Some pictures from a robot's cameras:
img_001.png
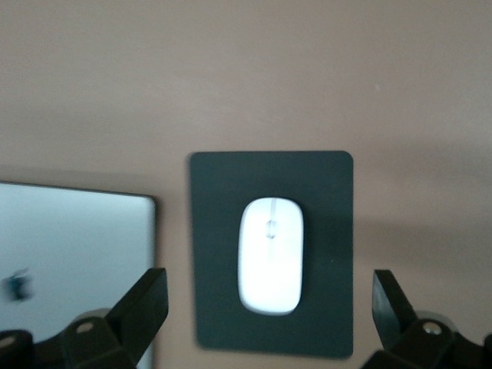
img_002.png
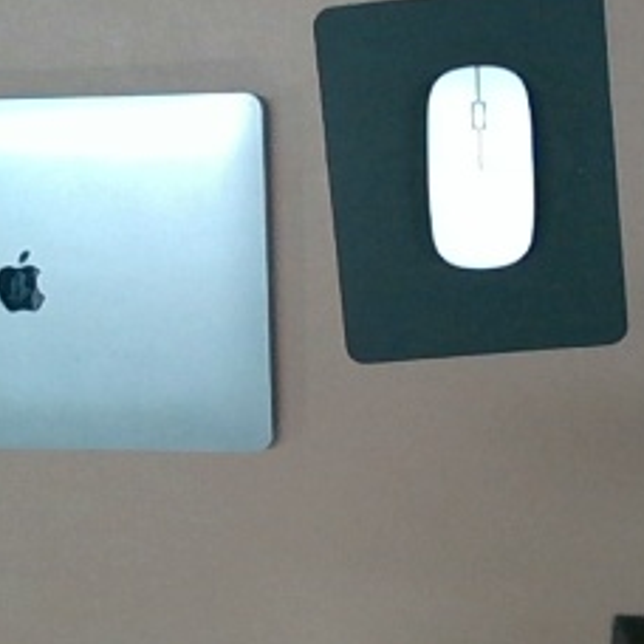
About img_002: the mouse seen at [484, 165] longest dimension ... 114 mm
